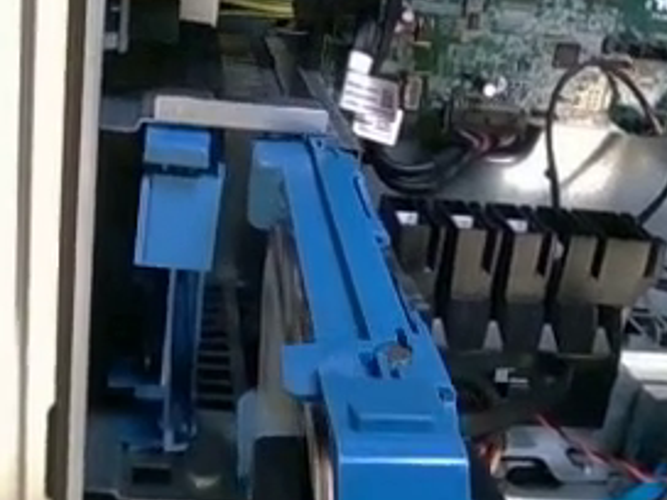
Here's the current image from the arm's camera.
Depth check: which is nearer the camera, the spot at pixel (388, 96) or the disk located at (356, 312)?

The disk located at (356, 312)

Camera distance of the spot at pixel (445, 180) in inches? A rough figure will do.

Roughly 16 in

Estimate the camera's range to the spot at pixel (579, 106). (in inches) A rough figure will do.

Roughly 16 in

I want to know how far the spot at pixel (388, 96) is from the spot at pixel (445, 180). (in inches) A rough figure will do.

Roughly 3 in

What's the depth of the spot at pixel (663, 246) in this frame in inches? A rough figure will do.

Roughly 14 in

